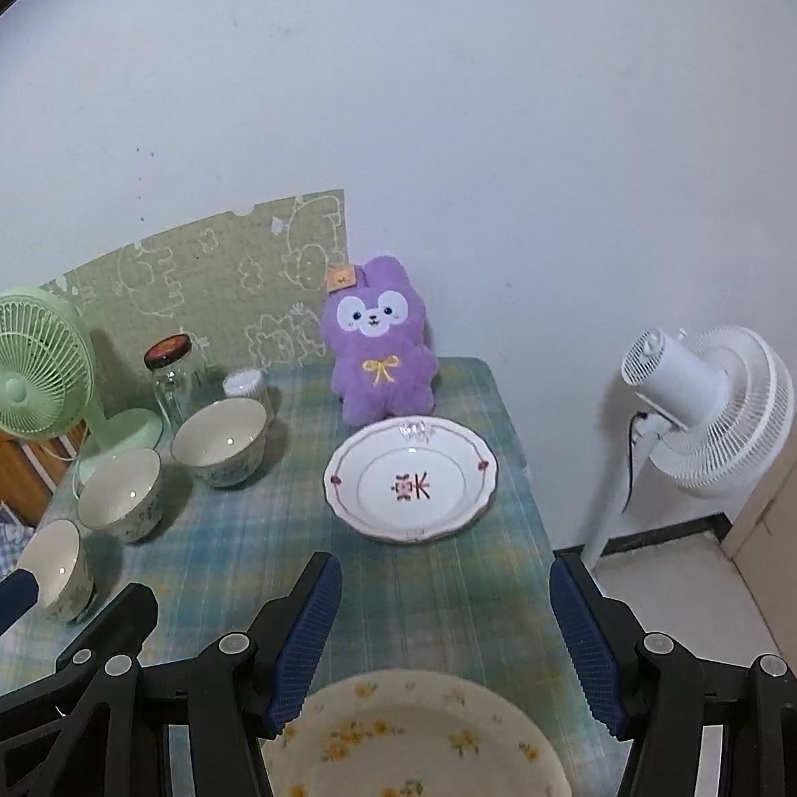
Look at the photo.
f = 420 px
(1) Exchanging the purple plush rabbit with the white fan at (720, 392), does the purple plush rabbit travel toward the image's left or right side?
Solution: right
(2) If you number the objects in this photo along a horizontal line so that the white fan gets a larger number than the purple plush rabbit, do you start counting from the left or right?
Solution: left
